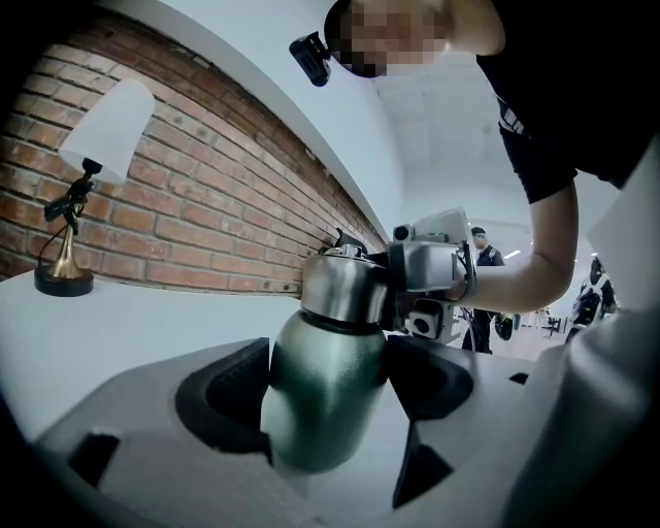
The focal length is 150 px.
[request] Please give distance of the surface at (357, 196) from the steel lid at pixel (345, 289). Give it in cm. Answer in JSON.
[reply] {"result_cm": 102}
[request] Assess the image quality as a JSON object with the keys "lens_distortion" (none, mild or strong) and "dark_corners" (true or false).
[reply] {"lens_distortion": "strong", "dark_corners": true}
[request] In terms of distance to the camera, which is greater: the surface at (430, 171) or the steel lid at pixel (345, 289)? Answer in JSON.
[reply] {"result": "surface at (430, 171)"}
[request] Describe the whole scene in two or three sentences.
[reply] A green bottle with a metallic top is held between the dark-padded jaws of a gripper above a white surface. A lamp with a white shade stands to the left near a brick wall, while a person in a black top, their face pixelated, leans in from the upper right. Other people are visible in the bright room in the background.
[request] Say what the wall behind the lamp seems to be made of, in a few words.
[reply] Reddish-brown bricks with mortar
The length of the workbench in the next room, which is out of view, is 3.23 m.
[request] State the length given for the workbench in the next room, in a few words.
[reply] 3.23 m
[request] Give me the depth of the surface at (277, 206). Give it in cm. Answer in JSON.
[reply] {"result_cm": 58}
